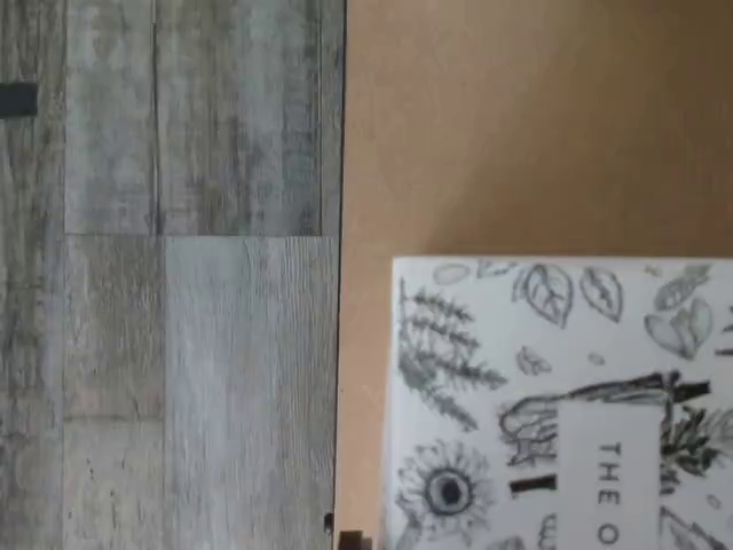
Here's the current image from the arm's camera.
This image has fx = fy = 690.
**I'm wondering how far pixel (423, 182) is from pixel (37, 127). Measure in cm. Roughly is fine. Answer in a sentence.**
Pixel (37, 127) and pixel (423, 182) sit about 22 cm from each other.

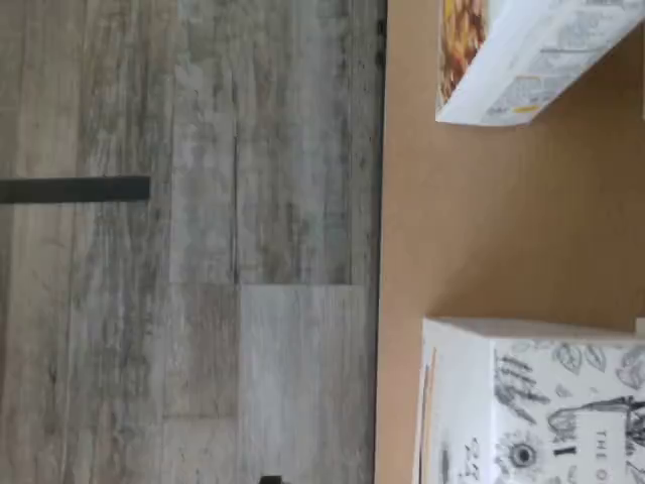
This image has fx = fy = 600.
**I'm wondering how far pixel (121, 37) is from pixel (130, 306). Measure in cm. Roughly is fine. Answer in a sentence.**
Pixel (130, 306) and pixel (121, 37) sit about 20 cm from each other.

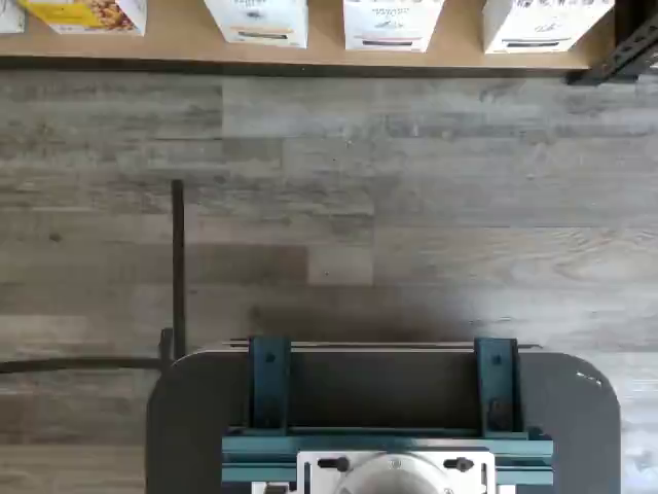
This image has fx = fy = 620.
**I'm wondering how far pixel (242, 372) is from pixel (159, 291). Measure in cm. Roughly is fine. Answer in a sentence.**
Pixel (159, 291) and pixel (242, 372) sit about 39 cm from each other.

